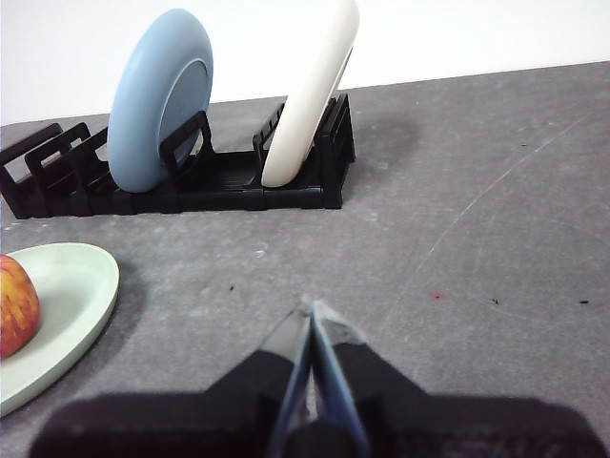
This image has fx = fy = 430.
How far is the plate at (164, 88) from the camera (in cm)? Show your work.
True span ≈ 17.8 cm
Edge pixels: (117, 185), (199, 22)
Apparent span = √((199 − 117)² + (185 − 22)²) = 182 px
Depth = focal length × true span / apparent span = 430 × 17.8 / 182 = 42.1 cm
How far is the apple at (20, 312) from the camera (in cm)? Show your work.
True span ≈ 5.9 cm
Edge pixels: (20, 265), (20, 347)
Apparent span = 347 − 265 = 82 px
Depth = focal length × true span / apparent span = 430 × 5.9 / 82 = 30.9 cm
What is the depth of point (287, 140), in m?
0.370
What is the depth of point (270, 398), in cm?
6.8
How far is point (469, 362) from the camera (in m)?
0.251
